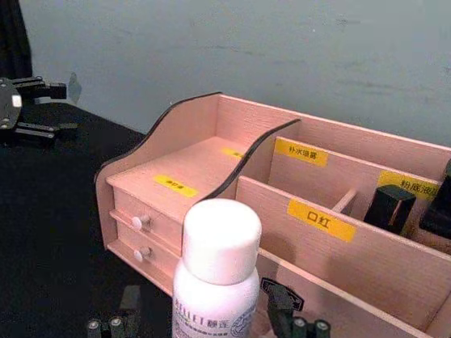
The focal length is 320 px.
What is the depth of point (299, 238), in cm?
25.4
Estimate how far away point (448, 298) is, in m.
0.190
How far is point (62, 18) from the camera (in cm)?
73.0
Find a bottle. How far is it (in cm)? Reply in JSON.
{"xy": [217, 276], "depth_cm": 14.1}
